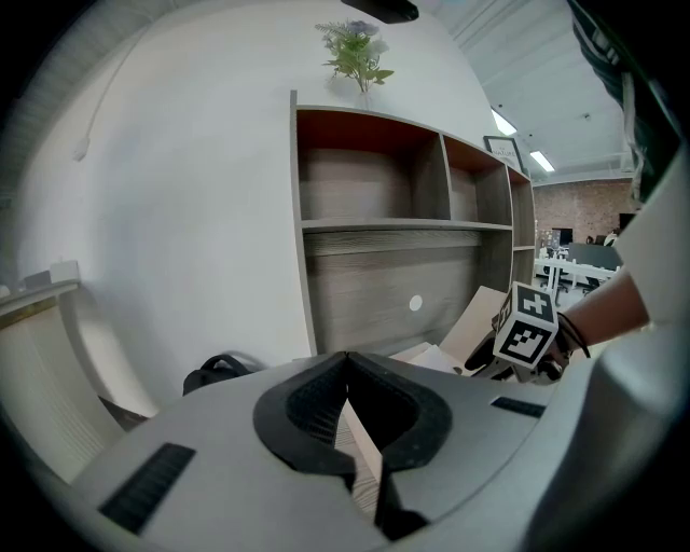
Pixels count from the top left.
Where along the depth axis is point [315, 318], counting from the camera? about 40.2 centimetres
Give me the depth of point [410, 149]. about 34.8 centimetres
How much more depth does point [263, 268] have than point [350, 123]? about 10.4 centimetres
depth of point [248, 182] about 32.2 centimetres
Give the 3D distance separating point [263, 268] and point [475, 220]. about 71.0 centimetres
